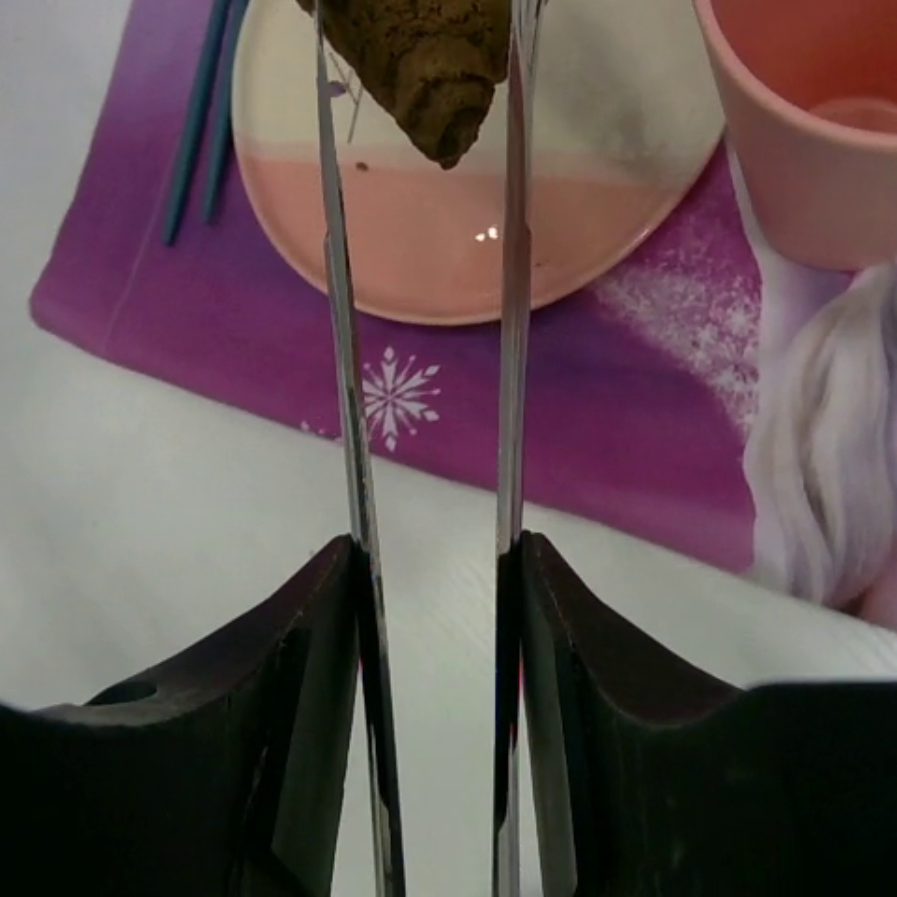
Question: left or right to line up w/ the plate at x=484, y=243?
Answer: right

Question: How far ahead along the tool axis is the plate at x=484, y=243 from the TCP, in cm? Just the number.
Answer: 15.8

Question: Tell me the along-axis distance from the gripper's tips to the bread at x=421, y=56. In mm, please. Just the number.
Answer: 97

